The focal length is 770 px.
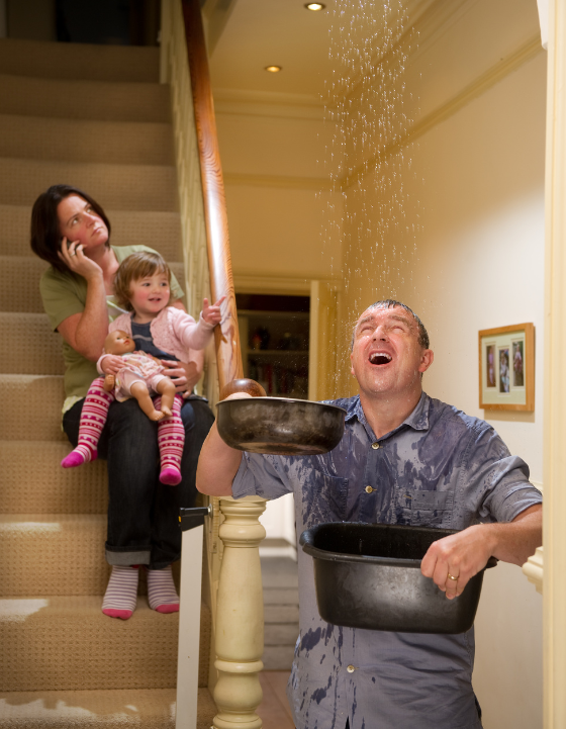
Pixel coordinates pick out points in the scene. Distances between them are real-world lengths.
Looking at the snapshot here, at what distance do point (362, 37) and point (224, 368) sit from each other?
281 cm

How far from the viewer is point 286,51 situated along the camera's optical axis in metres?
4.36

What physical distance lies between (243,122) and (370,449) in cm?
398

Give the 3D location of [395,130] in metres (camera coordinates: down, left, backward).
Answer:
(-1.28, -0.62, -4.20)

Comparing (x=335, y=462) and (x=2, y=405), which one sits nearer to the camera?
(x=335, y=462)

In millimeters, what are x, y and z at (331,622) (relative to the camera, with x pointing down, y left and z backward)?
(368, -69, -1096)

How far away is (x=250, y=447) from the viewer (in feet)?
3.76

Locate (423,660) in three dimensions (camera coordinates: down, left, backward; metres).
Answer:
(0.49, -0.23, -1.26)

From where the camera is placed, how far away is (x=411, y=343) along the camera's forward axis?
1.42m

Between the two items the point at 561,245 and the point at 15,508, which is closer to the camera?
the point at 561,245

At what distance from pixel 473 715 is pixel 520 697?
196cm

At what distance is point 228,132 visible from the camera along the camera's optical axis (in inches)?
195

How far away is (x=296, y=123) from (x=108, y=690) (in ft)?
12.7

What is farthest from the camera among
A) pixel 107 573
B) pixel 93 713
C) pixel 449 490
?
pixel 107 573

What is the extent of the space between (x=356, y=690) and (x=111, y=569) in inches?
50.3

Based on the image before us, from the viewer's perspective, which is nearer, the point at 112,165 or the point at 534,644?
the point at 534,644

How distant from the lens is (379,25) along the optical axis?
3.98 metres

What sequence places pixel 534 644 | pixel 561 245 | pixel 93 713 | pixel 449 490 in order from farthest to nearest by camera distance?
pixel 534 644
pixel 93 713
pixel 449 490
pixel 561 245

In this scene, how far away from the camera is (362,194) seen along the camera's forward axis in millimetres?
4648

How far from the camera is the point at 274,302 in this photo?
7.28 meters

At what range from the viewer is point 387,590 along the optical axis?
1.05m

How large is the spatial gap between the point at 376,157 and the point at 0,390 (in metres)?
2.62

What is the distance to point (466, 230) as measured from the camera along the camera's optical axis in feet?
11.5
